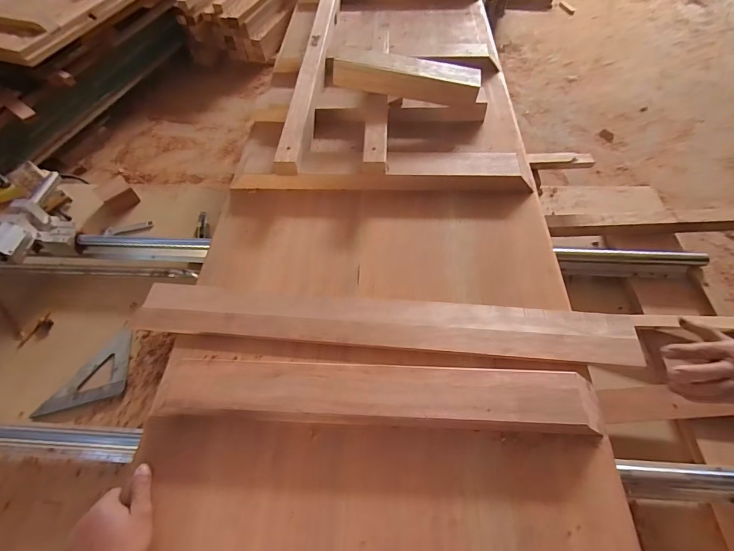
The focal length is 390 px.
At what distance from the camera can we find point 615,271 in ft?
2.925

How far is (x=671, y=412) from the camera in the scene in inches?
28.01

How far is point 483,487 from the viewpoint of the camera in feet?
1.613

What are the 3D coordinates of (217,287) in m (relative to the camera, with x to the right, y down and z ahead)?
(-0.259, 0.021, 0.675)

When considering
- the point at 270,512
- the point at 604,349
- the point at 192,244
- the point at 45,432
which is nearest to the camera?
the point at 270,512

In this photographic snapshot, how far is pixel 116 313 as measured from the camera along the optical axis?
92.0 cm

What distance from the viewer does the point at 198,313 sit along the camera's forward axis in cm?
63.6

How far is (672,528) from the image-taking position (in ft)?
1.992

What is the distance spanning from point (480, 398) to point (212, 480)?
36.6cm

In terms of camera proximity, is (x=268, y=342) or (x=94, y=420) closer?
(x=268, y=342)

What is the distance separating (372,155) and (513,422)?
0.526 m

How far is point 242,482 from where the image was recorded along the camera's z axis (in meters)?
0.506

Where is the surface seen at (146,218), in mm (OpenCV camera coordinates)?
(-621, -161, 1093)

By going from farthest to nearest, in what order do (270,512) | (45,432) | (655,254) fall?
(655,254)
(45,432)
(270,512)

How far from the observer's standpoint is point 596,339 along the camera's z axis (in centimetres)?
60.1

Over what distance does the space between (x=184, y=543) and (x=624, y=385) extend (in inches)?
29.99

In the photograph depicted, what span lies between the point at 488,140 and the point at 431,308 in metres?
0.476

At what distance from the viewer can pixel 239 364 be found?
1.812 ft

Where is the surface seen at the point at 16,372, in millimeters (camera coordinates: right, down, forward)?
(-719, 198, 797)

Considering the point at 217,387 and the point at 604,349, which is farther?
the point at 604,349

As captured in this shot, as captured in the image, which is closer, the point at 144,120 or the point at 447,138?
the point at 447,138

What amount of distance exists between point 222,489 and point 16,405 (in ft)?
1.895

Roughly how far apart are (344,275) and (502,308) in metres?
0.271
